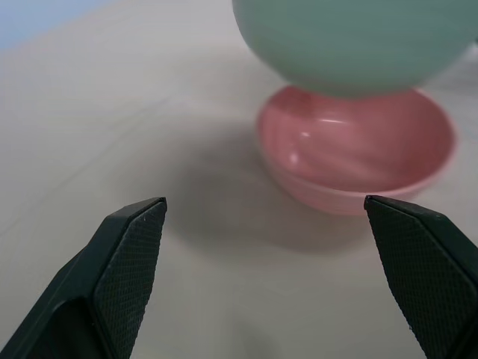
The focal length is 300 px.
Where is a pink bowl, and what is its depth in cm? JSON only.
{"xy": [359, 149], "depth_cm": 25.0}
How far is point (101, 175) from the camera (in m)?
0.285
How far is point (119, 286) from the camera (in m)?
0.065
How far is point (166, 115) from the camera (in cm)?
33.5
